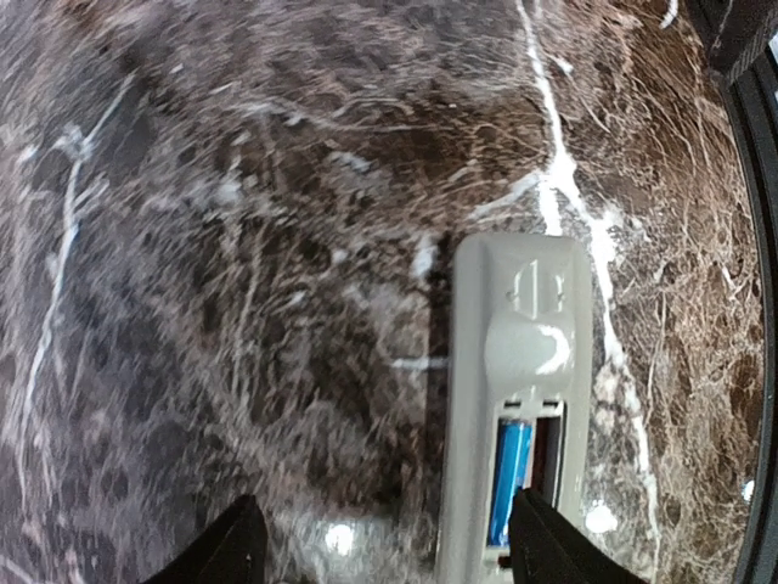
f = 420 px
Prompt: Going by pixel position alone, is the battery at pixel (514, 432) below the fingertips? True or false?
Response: false

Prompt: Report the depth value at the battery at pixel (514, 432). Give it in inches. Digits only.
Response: 5

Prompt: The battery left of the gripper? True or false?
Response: false

